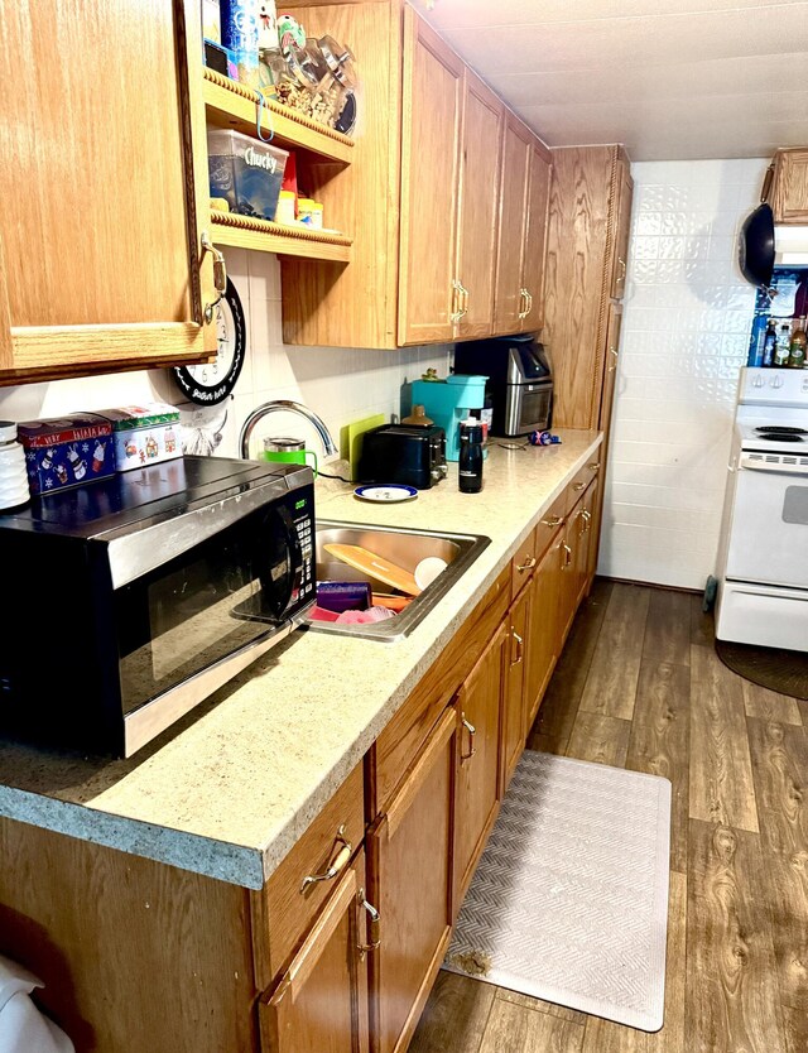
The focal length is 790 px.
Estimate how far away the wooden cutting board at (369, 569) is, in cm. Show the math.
Edge pixels: (324, 544), (420, 592)
True span ~ 25.6 cm
Span in pixels = sqrt((420 - 324)**2 + (592 - 544)**2) = 107 px
Distance from the camera = focal length * true span / span in pixels = 790 * 25.6 / 107 = 189.0 cm
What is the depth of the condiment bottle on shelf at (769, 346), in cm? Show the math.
Edge pixels: (772, 319), (766, 367)
True span ~ 23.6 cm
Span in pixels = sqrt((772 - 766)**2 + (367 - 319)**2) = 48 px
Distance from the camera = focal length * true span / span in pixels = 790 * 23.6 / 48 = 388.4 cm
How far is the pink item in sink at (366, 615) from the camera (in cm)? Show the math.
Edge pixels: (335, 623), (394, 613)
True span ~ 12.3 cm
Span in pixels = sqrt((394 - 335)**2 + (623 - 613)**2) = 60 px
Distance from the camera = focal length * true span / span in pixels = 790 * 12.3 / 60 = 161.9 cm
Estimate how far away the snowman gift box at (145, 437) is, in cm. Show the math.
Edge pixels: (114, 441), (181, 424)
True span ~ 11.3 cm
Span in pixels = sqrt((181 - 114)**2 + (441 - 424)**2) = 69 px
Distance from the camera = focal length * true span / span in pixels = 790 * 11.3 / 69 = 129.4 cm
